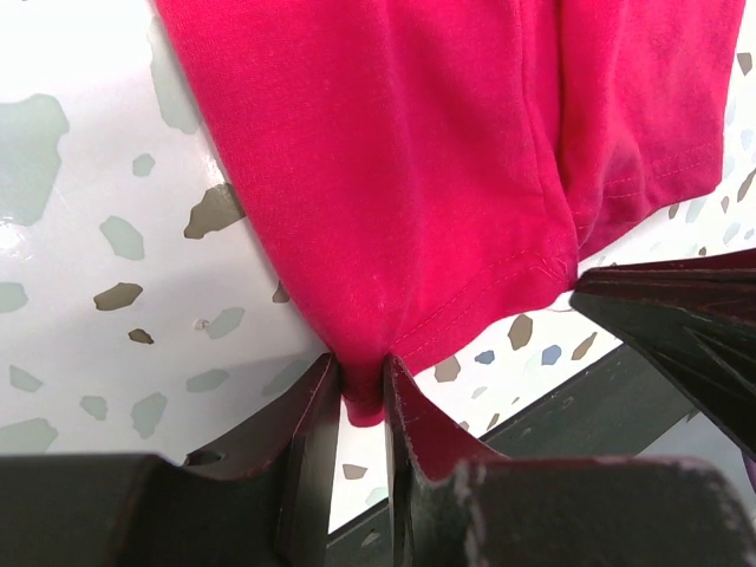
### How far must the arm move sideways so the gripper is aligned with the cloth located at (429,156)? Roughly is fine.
21 millimeters to the right.

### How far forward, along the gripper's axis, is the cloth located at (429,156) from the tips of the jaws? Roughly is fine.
~37 millimeters.

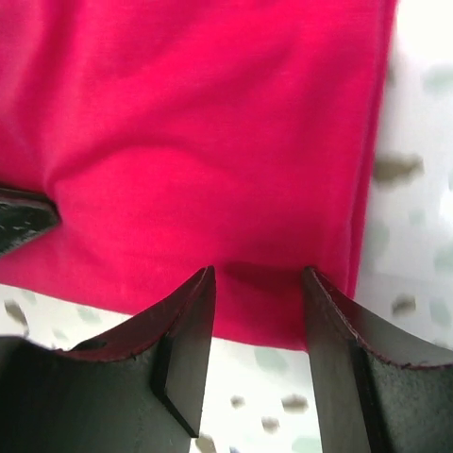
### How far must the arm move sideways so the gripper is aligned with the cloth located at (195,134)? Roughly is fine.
25 millimeters to the left.

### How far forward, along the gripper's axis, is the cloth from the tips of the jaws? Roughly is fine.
~43 millimeters.

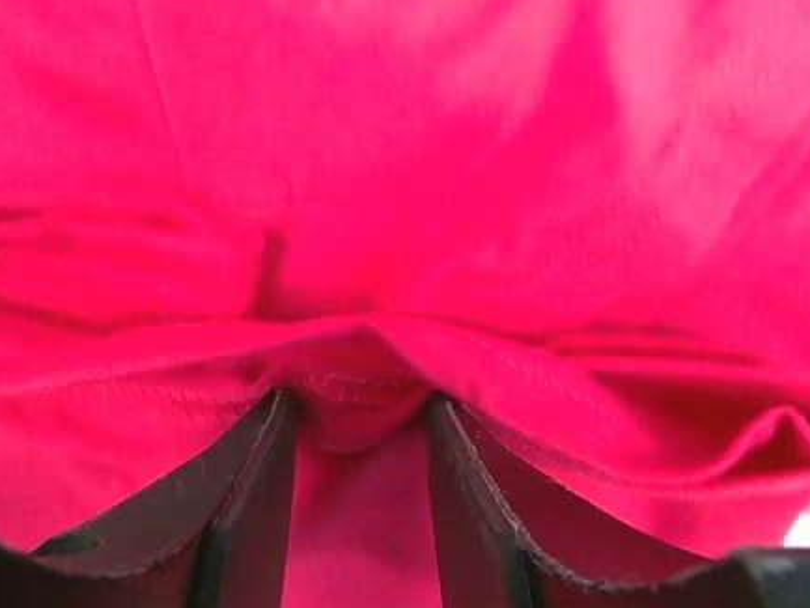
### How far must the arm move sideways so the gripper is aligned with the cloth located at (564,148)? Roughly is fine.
39 millimeters to the right.

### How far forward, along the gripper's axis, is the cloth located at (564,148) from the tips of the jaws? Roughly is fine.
~33 millimeters.

